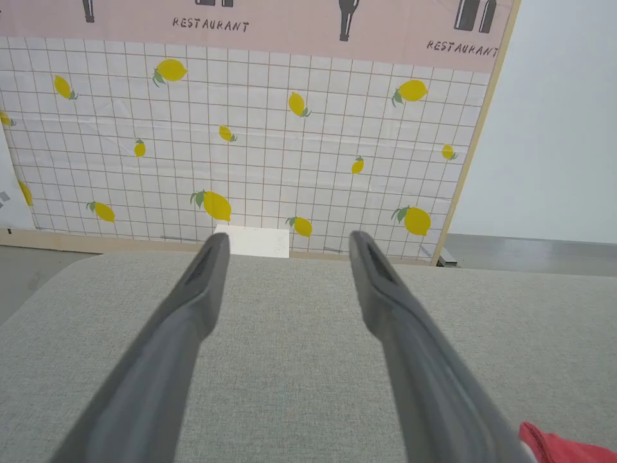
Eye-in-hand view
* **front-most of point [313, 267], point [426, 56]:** point [313, 267]
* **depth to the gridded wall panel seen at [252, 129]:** 81cm
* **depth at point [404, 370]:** 8cm
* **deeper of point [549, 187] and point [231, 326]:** point [549, 187]
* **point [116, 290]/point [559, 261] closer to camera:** point [116, 290]
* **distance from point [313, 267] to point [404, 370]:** 35cm
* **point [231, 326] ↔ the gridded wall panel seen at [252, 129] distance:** 62cm
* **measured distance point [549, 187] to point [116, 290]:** 136cm
